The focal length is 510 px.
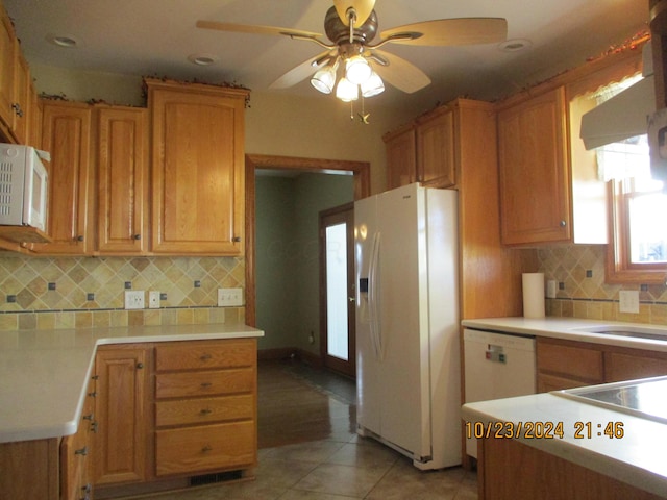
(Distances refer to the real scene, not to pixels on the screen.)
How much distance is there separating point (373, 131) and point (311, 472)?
252 cm

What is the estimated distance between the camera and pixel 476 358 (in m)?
2.93

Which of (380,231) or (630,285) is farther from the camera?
(380,231)

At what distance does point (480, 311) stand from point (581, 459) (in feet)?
7.74

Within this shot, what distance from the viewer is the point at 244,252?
3.49 metres

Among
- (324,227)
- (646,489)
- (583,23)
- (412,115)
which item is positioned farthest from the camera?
(324,227)

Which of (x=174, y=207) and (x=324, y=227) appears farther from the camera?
(x=324, y=227)

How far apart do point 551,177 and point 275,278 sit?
4.63 meters

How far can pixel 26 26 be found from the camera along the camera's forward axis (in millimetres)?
2717

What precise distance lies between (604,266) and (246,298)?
226cm

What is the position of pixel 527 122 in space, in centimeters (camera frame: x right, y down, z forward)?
(117, -77, 304)

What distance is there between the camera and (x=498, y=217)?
324cm

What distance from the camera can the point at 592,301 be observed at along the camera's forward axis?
3004 mm

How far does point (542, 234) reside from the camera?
2.95 metres

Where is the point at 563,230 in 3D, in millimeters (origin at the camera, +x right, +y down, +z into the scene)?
(1277, -107, 2818)

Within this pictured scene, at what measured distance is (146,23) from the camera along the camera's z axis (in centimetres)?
272

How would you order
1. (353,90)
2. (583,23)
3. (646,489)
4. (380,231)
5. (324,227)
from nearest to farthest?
(646,489) < (353,90) < (583,23) < (380,231) < (324,227)

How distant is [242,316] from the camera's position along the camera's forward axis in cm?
349

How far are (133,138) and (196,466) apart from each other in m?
1.94

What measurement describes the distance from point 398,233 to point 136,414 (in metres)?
1.82

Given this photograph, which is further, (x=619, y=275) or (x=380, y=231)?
(x=380, y=231)

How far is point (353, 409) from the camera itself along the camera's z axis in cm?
434

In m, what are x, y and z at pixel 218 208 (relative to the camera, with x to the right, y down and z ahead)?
(-0.72, -0.26, 3.16)
